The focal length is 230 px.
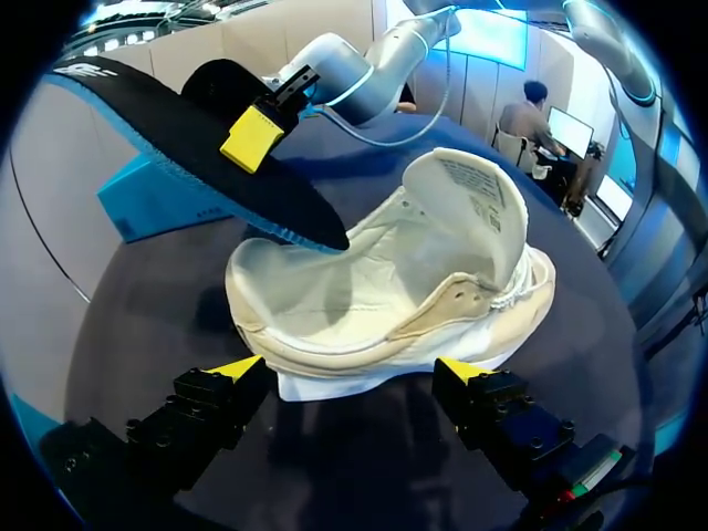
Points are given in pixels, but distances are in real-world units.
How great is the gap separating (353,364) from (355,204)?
0.877ft

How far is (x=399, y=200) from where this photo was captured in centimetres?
14.1

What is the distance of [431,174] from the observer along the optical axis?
10.8 centimetres

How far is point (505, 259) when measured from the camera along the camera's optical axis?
0.095 meters

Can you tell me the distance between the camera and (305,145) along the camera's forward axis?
525 mm

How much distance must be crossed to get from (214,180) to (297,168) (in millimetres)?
409

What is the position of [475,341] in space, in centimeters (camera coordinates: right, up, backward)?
(8.4, -4.8, -13.9)

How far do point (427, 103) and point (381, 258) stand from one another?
211.2cm

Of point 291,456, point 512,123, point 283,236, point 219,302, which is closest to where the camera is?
point 283,236

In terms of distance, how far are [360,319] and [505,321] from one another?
0.365 ft

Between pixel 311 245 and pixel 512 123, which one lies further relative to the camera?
pixel 512 123

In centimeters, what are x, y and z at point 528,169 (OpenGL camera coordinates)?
(145.3, 83.5, -138.3)

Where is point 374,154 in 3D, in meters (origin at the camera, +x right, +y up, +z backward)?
(0.050, 0.253, -0.461)

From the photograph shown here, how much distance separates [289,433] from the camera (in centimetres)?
14.7

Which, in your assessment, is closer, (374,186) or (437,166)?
(437,166)

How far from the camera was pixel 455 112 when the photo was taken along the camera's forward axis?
5.250ft

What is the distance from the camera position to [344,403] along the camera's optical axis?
0.539 ft

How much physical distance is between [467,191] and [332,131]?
638mm

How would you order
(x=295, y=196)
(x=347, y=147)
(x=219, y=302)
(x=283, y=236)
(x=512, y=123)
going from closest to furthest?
1. (x=283, y=236)
2. (x=295, y=196)
3. (x=219, y=302)
4. (x=347, y=147)
5. (x=512, y=123)

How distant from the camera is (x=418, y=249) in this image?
0.162 m

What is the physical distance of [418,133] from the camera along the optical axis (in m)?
0.579

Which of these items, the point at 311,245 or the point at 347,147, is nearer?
the point at 311,245
